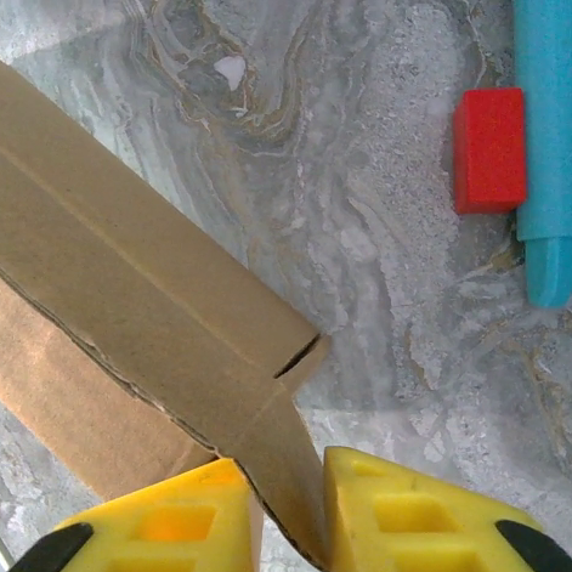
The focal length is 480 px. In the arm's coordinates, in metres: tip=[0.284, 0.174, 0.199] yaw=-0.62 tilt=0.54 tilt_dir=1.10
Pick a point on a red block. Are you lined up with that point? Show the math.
Red block: at (491, 148)
Spot straight below the gripper: (294, 471)
Offset right in the picture ≈ 0.092 m
Offset up in the picture ≈ 0.120 m
Picture right, in the arm's axes = (cos(yaw), sin(yaw)) = (cos(-0.62), sin(-0.62)) = (0.814, -0.581)
Picture up, in the arm's axes = (-sin(yaw), cos(yaw)) = (0.581, 0.814)
Move = offset right · picture right + offset up · picture up = 0.092 · (0.814, -0.581) + 0.120 · (0.581, 0.814) = (0.145, 0.044) m
Target = tip + move = (0.284, 0.174) + (0.145, 0.044) = (0.429, 0.218) m
Distance to move = √(0.145² + 0.044²) = 0.152 m
Lined up (within 0.02 m)? 0.152 ≥ 0.02, so no
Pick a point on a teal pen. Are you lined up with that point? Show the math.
Teal pen: at (553, 134)
Spot straight below the gripper: (294, 471)
Offset right in the picture ≈ 0.121 m
Offset up in the picture ≈ 0.125 m
Picture right, in the arm's axes = (cos(yaw), sin(yaw)) = (cos(-0.62), sin(-0.62)) = (0.814, -0.581)
Picture up, in the arm's axes = (-sin(yaw), cos(yaw)) = (0.581, 0.814)
Move = offset right · picture right + offset up · picture up = 0.121 · (0.814, -0.581) + 0.125 · (0.581, 0.814) = (0.171, 0.031) m
Target = tip + move = (0.284, 0.174) + (0.171, 0.031) = (0.455, 0.205) m
Distance to move = √(0.171² + 0.031²) = 0.174 m
Lined up (within 0.02 m)? 0.174 ≥ 0.02, so no
